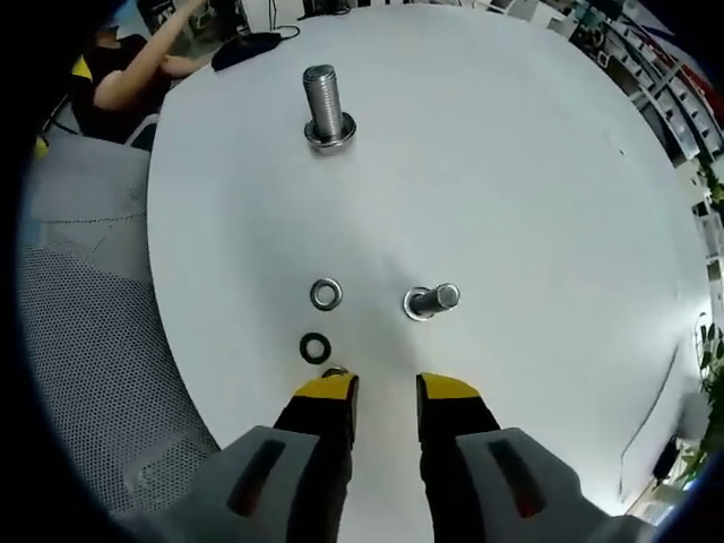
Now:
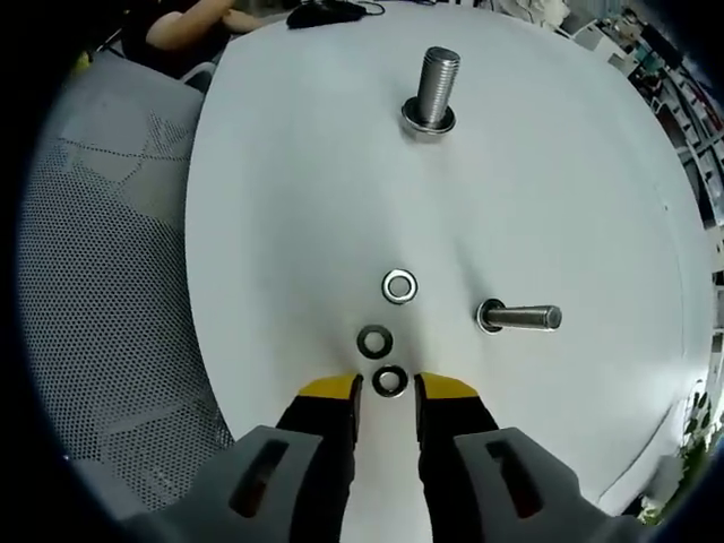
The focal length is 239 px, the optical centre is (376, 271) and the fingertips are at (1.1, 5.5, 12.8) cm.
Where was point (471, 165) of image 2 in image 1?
[378, 165]
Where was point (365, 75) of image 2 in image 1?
[277, 102]
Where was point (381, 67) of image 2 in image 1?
[291, 90]
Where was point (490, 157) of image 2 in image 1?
[397, 152]
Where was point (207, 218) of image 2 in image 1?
[167, 268]
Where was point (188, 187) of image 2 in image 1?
[148, 241]
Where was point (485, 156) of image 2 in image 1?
[393, 152]
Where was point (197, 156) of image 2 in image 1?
[152, 210]
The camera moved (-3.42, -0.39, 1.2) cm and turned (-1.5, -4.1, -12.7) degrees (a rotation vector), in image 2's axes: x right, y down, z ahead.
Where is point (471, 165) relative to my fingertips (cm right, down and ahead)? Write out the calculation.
Match in image 1: (378, 165)
Lens distortion: too large to triangulate
Depth ~ 13.9 cm
Right of the camera ~ 6.3 cm
Down from the camera ~ -7.0 cm
Offset = (right, down, depth) - fingertips = (6.3, -7.0, 13.9) - (1.1, 5.5, 12.8) = (5.2, -12.5, 1.1) cm
Is that point where the fingertips would close? no
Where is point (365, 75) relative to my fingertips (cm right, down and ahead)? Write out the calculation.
Match in image 1: (277, 102)
Lens distortion: too large to triangulate
Depth ~ 15.6 cm
Right of the camera ~ -0.9 cm
Down from the camera ~ -17.1 cm
Offset = (right, down, depth) - fingertips = (-0.9, -17.1, 15.6) - (1.1, 5.5, 12.8) = (-2.0, -22.6, 2.8) cm
Is that point where the fingertips would close? no
